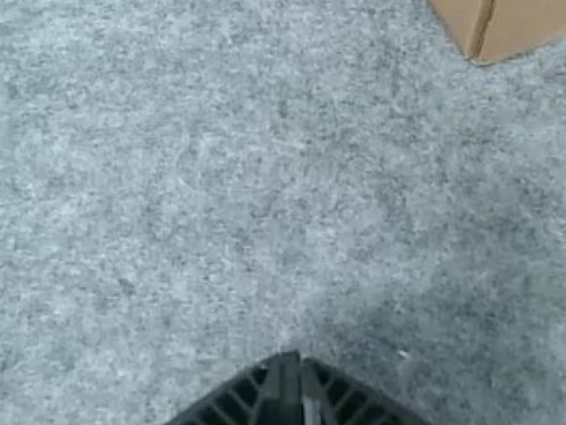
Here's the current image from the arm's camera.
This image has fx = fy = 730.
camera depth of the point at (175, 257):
18.6 centimetres
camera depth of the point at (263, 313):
17.8 centimetres
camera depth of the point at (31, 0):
22.4 centimetres
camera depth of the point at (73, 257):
18.6 centimetres
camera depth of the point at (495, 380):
16.9 centimetres
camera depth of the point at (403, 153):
19.8 centimetres
